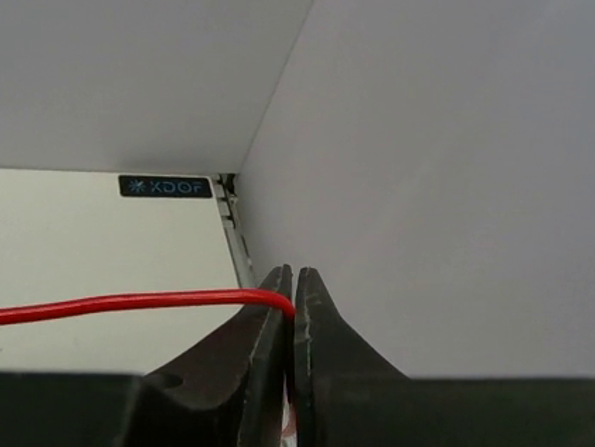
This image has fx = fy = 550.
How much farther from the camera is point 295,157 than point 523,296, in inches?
~10.1 inches.
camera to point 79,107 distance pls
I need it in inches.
~23.0 inches.
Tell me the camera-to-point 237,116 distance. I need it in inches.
~25.7 inches.
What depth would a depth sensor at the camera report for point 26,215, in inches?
~23.0 inches.
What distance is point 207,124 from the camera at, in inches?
~25.6 inches.
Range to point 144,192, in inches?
~26.0 inches.
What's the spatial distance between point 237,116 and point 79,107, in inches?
~6.8 inches.
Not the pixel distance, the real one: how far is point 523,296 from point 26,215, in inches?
~19.5 inches.
